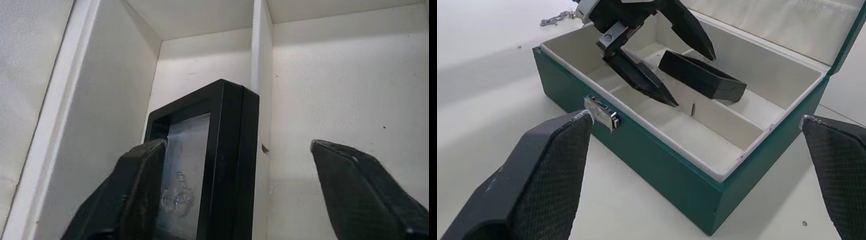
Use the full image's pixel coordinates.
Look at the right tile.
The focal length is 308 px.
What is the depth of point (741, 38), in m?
0.322
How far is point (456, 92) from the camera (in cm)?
32.4
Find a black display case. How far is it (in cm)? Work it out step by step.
Position in the image: (703, 76)
Edge pixels: (662, 57), (740, 97)
Span in pixels = √((740 − 662)² + (97 − 57)²) = 88 px
Physical span ≈ 8.8 cm
Depth = focal length × physical span / span in pixels = 308 × 8.8 / 88 = 30.8 cm
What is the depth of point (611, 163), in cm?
26.3
